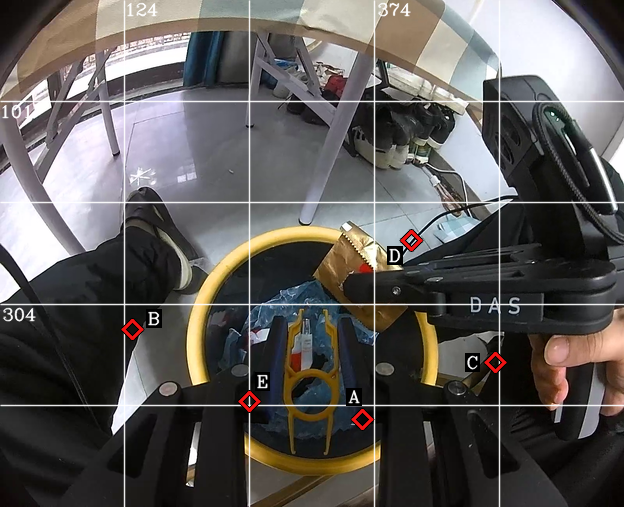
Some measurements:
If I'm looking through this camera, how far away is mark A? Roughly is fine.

Roughly 65 mm from the viewpoint.

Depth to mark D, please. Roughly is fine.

Approximately 644 mm.

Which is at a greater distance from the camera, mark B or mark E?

I think mark B.

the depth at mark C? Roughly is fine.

I'd estimate 183 mm.

